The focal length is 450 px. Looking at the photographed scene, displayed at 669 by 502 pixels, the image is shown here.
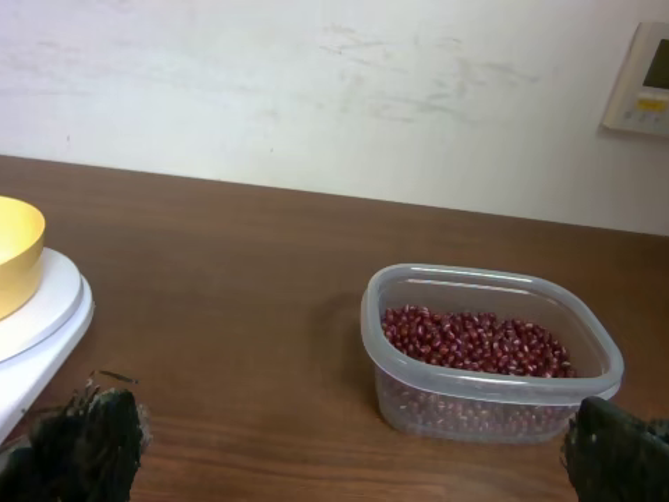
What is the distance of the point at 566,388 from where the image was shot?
24.7cm

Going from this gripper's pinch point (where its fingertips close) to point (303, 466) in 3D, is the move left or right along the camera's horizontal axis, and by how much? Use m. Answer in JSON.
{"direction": "left", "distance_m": 0.024}

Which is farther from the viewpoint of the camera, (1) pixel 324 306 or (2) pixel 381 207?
(2) pixel 381 207

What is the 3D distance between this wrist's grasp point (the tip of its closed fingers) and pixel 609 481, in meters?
0.048

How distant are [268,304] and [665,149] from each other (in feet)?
1.821

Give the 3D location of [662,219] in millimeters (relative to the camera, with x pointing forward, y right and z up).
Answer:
(622, 473, 45)

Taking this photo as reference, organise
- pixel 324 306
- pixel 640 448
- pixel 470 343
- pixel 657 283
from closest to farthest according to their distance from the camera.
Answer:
1. pixel 640 448
2. pixel 470 343
3. pixel 324 306
4. pixel 657 283

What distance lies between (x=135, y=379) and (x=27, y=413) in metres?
0.061

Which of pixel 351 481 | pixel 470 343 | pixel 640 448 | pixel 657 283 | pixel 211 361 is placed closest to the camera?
pixel 640 448

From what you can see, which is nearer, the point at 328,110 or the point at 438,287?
the point at 438,287

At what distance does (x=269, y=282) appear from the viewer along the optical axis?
431 mm

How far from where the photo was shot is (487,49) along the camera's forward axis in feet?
1.723

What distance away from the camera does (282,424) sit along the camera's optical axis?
294mm

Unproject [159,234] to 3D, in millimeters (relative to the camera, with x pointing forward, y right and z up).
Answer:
(485, -182, 17)

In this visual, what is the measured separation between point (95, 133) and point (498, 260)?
0.532 meters

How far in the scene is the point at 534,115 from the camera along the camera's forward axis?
0.559 m

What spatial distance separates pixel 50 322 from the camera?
30.4 centimetres

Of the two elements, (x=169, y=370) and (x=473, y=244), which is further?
(x=473, y=244)

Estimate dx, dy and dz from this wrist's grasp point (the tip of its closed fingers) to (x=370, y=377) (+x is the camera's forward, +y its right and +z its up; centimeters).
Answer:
(24.3, 2.2, -6.0)

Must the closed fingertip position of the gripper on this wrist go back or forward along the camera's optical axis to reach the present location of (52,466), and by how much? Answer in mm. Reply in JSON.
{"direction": "back", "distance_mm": 23}

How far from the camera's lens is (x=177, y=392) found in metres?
0.309

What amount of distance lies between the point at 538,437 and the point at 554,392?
0.184ft

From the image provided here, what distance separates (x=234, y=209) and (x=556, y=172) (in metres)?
0.426

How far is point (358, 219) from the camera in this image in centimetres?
56.6

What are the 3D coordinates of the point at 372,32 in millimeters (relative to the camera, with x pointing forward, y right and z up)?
(524, 45, 255)

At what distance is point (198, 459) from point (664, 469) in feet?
0.840

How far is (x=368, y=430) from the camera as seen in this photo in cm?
29.6
